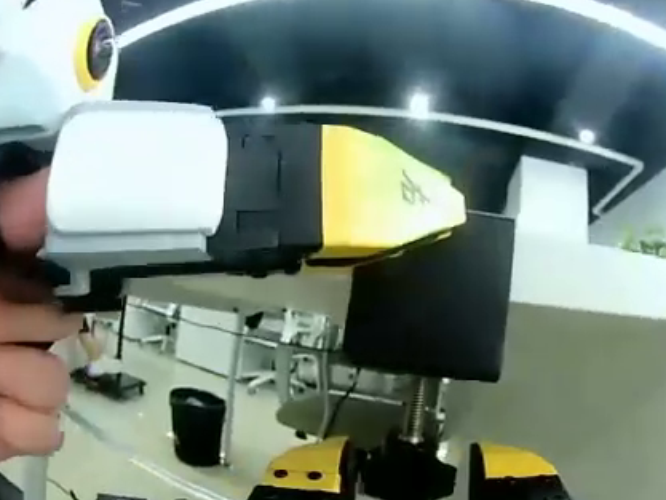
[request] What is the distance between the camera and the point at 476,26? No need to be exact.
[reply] ~2.02 m.
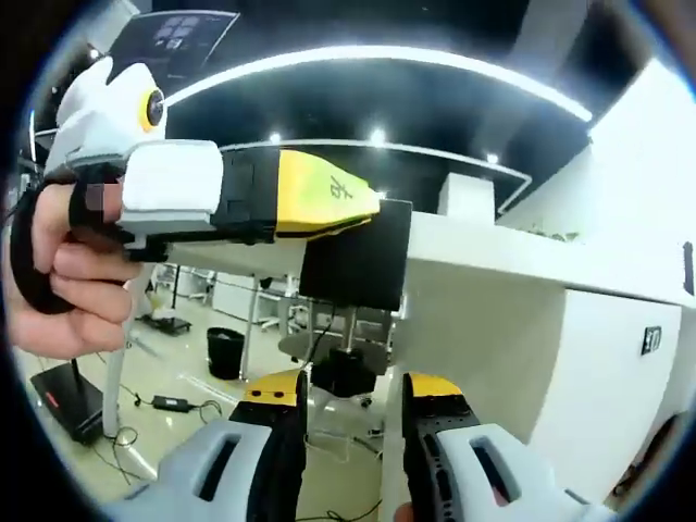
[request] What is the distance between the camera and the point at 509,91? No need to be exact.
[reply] ~1.58 m.
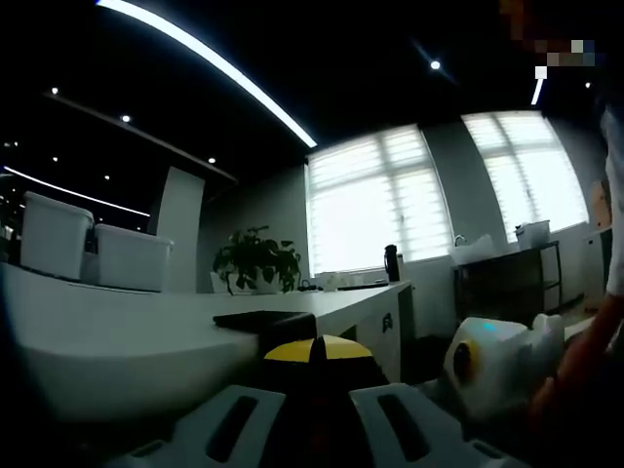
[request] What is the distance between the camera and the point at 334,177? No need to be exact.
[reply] ~2.73 m.
